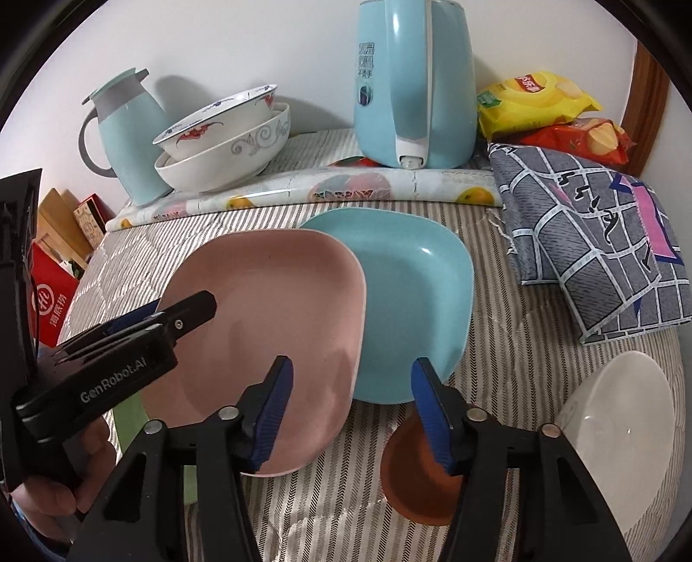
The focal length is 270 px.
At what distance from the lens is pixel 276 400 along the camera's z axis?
9.0 cm

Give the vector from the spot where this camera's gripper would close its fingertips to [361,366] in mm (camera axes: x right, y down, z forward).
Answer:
(6, 12, 44)

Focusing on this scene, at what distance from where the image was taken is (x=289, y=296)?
0.552 feet

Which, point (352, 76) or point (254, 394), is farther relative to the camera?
point (352, 76)

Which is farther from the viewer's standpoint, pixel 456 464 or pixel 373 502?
pixel 373 502

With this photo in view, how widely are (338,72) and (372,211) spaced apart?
0.267 m

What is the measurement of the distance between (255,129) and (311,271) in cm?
18.6

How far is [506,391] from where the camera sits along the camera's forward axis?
5.93 inches

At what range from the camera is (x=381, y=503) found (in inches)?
4.99

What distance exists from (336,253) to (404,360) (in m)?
0.083

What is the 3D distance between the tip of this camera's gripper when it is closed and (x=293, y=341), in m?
0.045

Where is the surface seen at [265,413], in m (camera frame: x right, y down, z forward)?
(-0.028, 0.039, 0.079)

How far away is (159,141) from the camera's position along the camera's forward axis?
20.7 centimetres

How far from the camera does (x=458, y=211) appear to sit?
0.769 ft

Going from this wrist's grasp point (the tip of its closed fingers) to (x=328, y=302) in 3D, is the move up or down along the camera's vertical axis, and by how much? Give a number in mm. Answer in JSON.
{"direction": "up", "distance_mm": 32}

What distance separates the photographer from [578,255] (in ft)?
0.424

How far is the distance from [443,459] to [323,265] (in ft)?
0.405

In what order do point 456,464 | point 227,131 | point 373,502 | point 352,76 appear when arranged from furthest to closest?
point 352,76 → point 227,131 → point 373,502 → point 456,464

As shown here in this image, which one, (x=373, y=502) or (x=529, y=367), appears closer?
(x=373, y=502)

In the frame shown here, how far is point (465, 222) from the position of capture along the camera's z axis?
0.227m

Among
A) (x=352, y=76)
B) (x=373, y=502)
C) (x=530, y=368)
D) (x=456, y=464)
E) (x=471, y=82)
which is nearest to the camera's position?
(x=456, y=464)

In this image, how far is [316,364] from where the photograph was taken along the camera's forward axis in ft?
0.471

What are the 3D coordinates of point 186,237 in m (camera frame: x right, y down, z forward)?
(-0.201, -0.069, 0.273)

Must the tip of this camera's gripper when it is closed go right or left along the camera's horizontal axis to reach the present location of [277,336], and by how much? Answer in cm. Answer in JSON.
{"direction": "left", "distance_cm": 4.7}

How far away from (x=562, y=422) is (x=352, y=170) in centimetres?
28.0

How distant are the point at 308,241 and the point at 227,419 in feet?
0.372

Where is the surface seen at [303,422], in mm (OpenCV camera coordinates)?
(-25, 66, 126)
